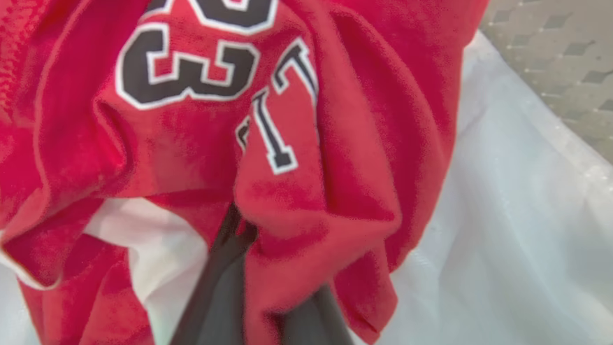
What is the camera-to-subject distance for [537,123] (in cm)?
15.8

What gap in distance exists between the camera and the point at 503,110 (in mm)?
160

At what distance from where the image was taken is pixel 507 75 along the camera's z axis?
0.16 metres

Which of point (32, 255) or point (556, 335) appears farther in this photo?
point (556, 335)

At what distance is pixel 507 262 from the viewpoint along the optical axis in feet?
0.50

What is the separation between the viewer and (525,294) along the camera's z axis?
0.493 feet

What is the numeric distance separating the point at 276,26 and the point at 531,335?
6.13 inches

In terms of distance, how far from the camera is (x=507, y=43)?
0.15 meters

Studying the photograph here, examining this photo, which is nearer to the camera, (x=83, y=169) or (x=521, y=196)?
(x=83, y=169)

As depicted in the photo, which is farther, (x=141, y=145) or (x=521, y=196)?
(x=521, y=196)

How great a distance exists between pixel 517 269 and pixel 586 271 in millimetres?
23

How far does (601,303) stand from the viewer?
140 millimetres

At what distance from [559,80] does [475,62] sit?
0.03m

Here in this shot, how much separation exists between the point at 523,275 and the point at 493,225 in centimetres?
2.3

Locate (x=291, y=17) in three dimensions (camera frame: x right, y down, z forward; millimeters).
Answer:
(-3, -36, 79)

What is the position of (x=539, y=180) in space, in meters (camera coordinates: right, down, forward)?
(0.097, 0.003, 0.155)

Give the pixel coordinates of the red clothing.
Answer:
[196,58]

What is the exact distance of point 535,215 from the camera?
153mm
